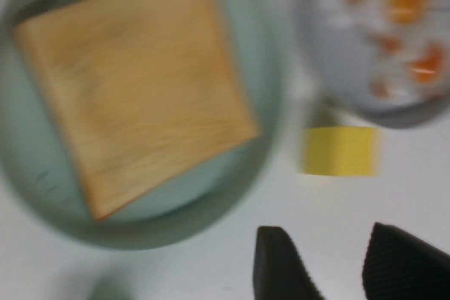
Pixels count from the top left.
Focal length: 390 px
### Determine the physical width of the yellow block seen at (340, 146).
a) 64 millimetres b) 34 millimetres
b) 34 millimetres

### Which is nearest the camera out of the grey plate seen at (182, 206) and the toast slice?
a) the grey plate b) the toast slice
b) the toast slice

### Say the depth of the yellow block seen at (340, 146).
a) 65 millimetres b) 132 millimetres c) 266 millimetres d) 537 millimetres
c) 266 millimetres

